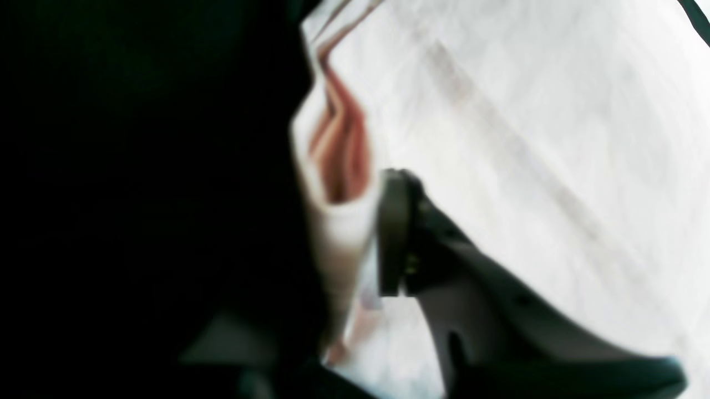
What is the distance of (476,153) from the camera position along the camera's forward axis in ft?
0.46

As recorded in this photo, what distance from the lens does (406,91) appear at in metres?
0.14

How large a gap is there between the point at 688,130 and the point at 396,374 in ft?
0.79

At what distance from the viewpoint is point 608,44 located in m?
0.18

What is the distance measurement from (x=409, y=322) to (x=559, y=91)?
0.485 feet

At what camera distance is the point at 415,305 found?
0.11 meters

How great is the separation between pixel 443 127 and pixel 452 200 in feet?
0.11

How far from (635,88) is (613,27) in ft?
0.14

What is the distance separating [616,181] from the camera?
163mm

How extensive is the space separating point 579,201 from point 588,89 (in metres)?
0.07

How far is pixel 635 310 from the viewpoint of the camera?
150mm

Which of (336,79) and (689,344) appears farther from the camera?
(689,344)

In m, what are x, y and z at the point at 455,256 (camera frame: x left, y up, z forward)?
(-0.024, -0.014, 0.077)

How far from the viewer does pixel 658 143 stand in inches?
7.07

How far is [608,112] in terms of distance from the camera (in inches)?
6.77

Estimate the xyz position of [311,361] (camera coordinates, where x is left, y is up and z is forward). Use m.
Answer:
(0.017, -0.055, 0.103)

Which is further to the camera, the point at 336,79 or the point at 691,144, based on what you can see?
the point at 691,144

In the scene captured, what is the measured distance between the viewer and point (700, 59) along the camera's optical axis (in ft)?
0.70

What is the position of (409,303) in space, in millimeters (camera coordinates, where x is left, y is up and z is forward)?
(-18, -38, 113)

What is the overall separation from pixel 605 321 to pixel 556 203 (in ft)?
0.20
